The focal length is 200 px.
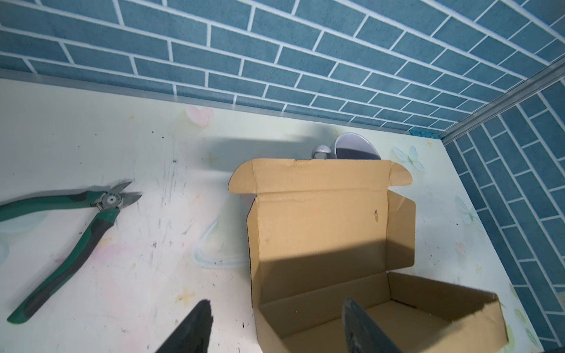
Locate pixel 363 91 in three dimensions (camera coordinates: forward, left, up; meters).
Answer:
(0.489, -0.216, 0.225)

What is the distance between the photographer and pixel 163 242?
29.8cm

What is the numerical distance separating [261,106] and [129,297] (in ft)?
1.358

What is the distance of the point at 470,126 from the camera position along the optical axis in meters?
0.668

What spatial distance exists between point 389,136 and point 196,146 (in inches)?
21.63

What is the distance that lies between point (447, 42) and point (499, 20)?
8.3 cm

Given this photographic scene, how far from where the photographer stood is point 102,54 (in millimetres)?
326

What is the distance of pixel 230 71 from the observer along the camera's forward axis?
1.264 feet

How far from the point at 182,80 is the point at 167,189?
0.684 ft

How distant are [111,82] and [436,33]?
2.048 ft

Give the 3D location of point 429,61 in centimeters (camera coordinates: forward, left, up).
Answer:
(43.9, -34.1, 26.5)

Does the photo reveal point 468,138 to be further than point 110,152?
Yes

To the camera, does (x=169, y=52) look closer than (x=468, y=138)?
Yes

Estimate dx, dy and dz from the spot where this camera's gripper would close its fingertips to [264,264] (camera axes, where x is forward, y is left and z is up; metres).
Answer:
(0.201, 0.018, -0.056)

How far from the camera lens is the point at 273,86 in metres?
0.430

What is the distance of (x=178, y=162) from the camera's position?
1.151ft

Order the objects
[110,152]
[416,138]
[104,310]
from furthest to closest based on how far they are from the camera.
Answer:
[416,138] → [110,152] → [104,310]

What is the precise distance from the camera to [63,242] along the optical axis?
257 millimetres

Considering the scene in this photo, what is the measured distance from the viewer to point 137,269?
0.274 m

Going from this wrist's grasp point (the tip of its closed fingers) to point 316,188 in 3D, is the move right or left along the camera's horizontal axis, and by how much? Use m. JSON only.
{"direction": "right", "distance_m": 0.063}

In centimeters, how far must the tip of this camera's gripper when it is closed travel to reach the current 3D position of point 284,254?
21.6

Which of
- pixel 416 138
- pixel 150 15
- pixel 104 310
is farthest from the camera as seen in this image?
pixel 416 138

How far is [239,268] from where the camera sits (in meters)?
0.320

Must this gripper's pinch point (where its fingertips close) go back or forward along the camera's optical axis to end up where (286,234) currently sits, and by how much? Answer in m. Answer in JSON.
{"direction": "forward", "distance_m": 0.210}

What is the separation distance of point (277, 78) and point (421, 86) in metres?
0.379

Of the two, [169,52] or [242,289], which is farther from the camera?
[169,52]

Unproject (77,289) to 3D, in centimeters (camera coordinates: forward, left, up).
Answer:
(24.6, 24.8, -11.7)
